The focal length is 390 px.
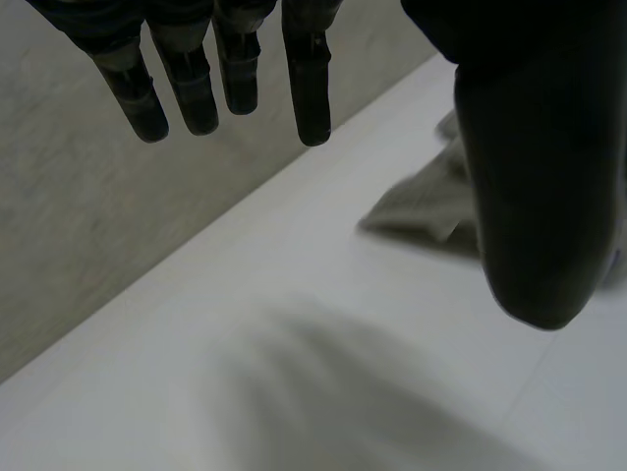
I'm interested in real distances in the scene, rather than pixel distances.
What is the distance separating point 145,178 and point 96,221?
93mm

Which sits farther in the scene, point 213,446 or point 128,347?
point 128,347

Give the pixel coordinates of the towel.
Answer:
[422,201]

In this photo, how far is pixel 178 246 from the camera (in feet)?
2.007

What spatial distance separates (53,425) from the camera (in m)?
0.391

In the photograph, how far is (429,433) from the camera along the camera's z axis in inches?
9.65

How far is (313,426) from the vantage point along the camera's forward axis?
0.916 feet

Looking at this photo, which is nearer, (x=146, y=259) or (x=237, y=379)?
(x=237, y=379)

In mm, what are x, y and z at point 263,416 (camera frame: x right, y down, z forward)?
(-39, 142, 301)

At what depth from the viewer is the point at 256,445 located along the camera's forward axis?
284mm

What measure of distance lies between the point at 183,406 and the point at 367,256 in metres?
0.223

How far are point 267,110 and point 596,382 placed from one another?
59.6 cm

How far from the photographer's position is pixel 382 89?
2.661 ft

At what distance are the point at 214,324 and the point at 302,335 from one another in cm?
11.5

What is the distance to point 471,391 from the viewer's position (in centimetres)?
25.4

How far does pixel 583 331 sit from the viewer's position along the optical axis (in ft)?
0.849

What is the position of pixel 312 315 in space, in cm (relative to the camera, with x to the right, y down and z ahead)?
(-0.1, 7.5, 36.4)

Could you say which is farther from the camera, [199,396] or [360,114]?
[360,114]
